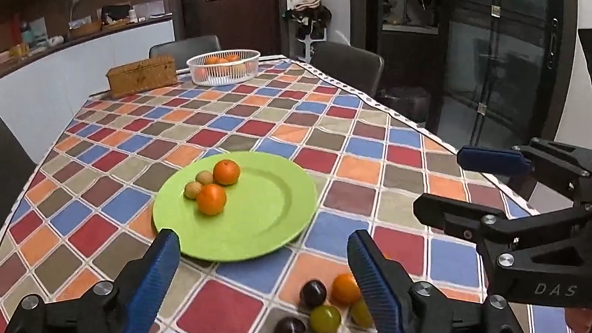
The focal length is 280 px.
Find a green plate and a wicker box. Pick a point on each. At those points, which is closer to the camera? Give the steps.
Green plate: at (272, 201), depth ≈ 38.2 cm
Wicker box: at (149, 74), depth ≈ 91.0 cm
Compare the depths: 38.2 < 91.0
Closer: green plate
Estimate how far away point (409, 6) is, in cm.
238.9
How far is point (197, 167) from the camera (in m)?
0.44
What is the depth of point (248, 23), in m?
2.35
